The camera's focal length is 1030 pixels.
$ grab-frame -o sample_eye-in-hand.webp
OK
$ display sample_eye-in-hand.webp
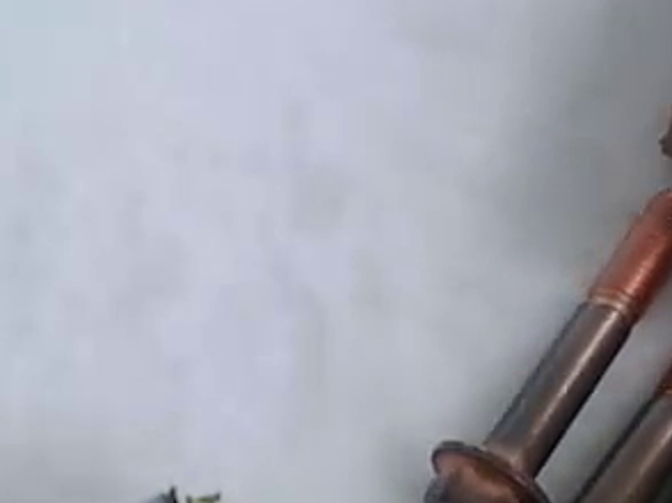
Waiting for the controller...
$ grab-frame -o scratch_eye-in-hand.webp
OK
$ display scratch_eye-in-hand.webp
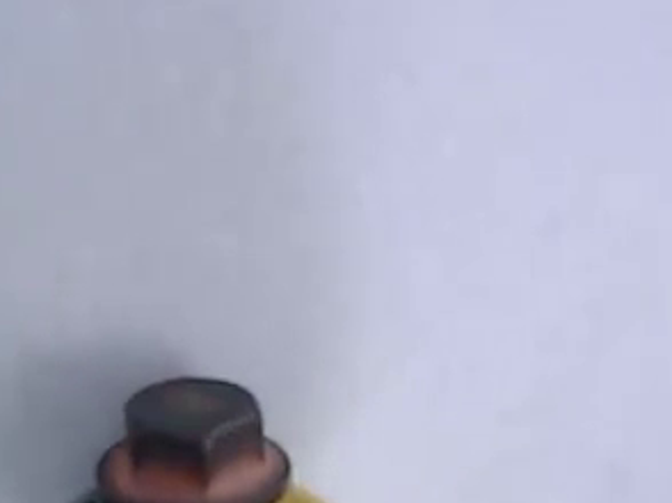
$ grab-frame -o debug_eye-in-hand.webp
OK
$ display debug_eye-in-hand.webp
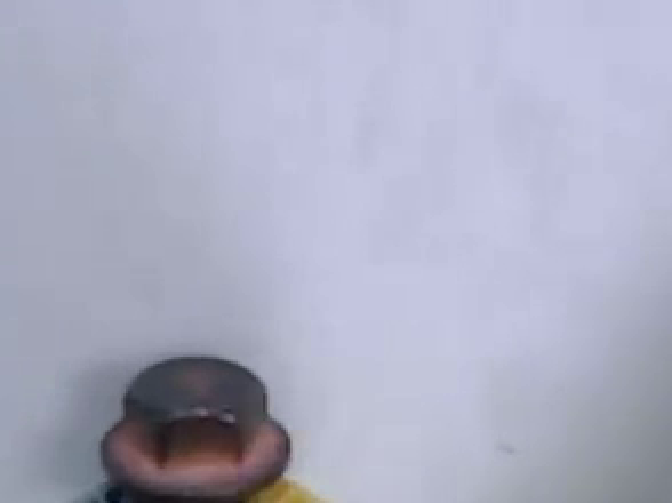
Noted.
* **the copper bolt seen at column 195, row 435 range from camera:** 4.2 inches
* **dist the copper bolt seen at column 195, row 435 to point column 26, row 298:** 1.0 inches
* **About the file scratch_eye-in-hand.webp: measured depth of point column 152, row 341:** 4.9 inches
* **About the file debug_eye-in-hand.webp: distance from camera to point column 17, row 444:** 4.6 inches
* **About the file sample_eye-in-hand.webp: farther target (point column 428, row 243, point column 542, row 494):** Point column 428, row 243
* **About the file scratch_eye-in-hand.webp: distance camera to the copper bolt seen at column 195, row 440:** 4.2 inches
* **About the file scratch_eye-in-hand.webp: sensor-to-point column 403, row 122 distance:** 4.9 inches
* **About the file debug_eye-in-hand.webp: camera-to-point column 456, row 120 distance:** 4.4 inches
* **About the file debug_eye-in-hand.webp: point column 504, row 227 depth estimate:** 4.5 inches
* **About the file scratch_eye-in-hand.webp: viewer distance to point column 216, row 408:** 4.4 inches
